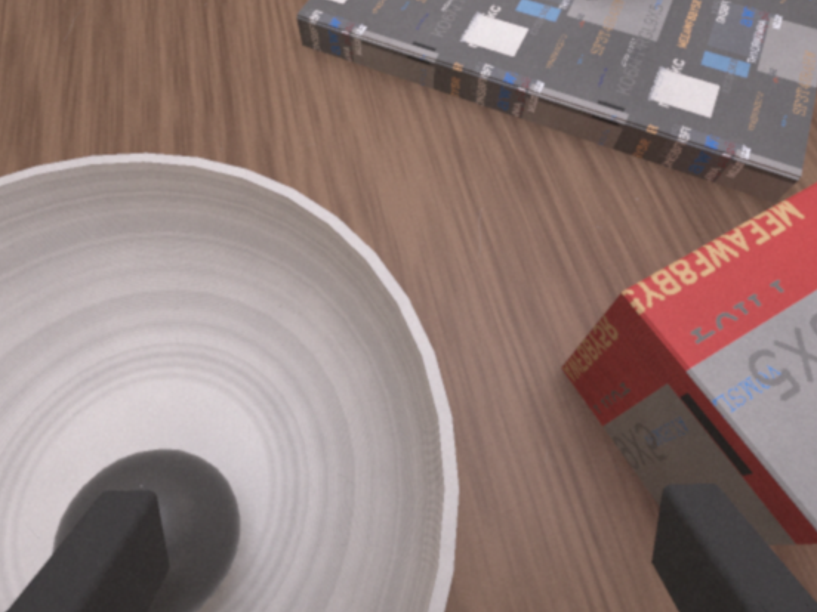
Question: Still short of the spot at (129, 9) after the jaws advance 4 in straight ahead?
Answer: yes

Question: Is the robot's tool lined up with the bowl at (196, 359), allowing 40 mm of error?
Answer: no

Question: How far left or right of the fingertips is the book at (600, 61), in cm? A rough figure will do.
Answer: right 8 cm

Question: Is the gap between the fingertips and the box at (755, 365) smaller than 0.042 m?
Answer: no

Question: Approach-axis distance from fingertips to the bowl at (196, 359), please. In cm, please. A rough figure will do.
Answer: 9 cm

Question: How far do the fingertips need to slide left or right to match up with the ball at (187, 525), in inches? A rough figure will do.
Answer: left 2 in

